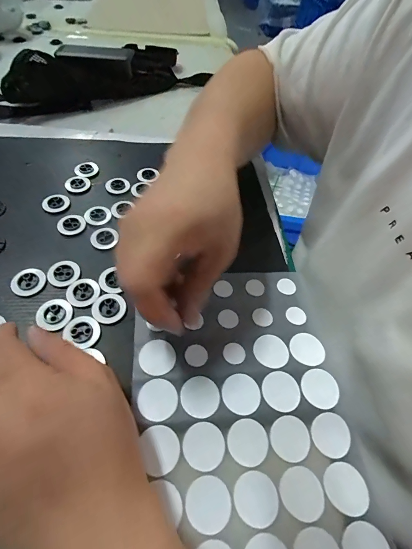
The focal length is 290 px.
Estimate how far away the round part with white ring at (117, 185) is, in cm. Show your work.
Endpoints: (105, 186), (130, 186)
True size ≈ 3.1 cm
Size in the image = 130 - 105 = 25 px
Depth = focal length × true size / size in the image = 290 × 3.1 / 25 = 36.0 cm
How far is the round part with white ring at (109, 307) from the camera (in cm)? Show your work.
Endpoints: (91, 309), (127, 309)
True size ≈ 3.1 cm
Size in the image = 127 - 91 = 36 px
Depth = focal length × true size / size in the image = 290 × 3.1 / 36 = 25.0 cm
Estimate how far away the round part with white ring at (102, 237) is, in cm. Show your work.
Endpoints: (90, 239), (118, 239)
True size ≈ 2.9 cm
Size in the image = 118 - 90 = 28 px
Depth = focal length × true size / size in the image = 290 × 2.9 / 28 = 30.0 cm
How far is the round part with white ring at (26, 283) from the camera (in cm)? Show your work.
Endpoints: (10, 282), (46, 282)
True size ≈ 3.2 cm
Size in the image = 46 - 10 = 36 px
Depth = focal length × true size / size in the image = 290 × 3.2 / 36 = 25.8 cm
